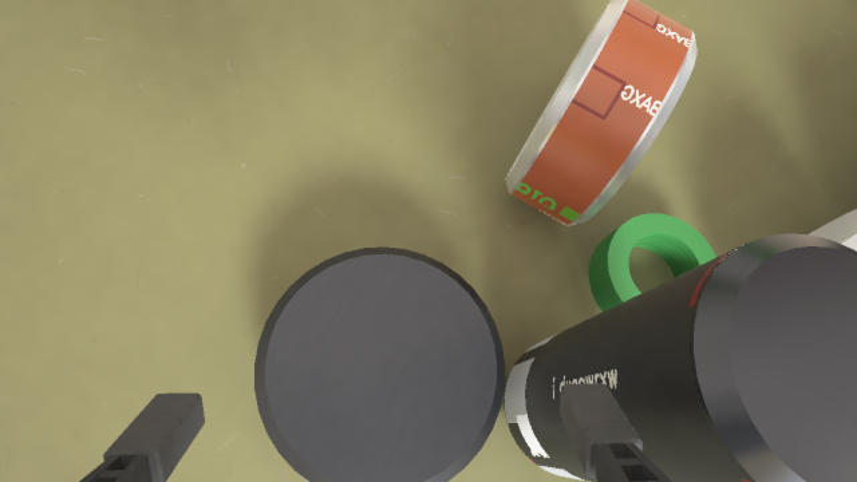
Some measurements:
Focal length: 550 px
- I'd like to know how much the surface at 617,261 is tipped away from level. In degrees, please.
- Approximately 0°
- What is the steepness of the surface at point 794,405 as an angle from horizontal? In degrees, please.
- Approximately 0°
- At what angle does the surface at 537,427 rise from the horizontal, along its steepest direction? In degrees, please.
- Approximately 90°
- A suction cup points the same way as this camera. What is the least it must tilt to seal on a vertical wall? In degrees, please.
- Approximately 69°
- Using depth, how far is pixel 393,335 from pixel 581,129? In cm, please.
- Approximately 9.3 cm
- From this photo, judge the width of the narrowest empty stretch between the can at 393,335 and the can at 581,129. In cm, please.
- Approximately 4.0 cm
